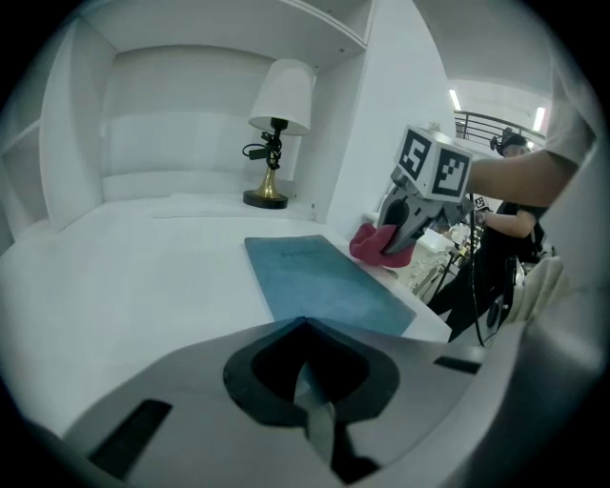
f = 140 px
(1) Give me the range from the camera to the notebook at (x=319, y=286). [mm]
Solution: 163 millimetres
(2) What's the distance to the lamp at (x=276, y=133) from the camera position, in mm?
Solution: 313 millimetres
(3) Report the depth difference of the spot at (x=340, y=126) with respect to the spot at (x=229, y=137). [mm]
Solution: -65 millimetres
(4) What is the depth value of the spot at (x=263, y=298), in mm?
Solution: 135 millimetres
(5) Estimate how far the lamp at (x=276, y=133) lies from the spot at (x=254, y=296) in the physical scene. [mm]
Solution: 388 millimetres
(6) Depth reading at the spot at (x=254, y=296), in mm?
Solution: 134 millimetres
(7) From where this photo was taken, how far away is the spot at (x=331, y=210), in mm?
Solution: 382 millimetres
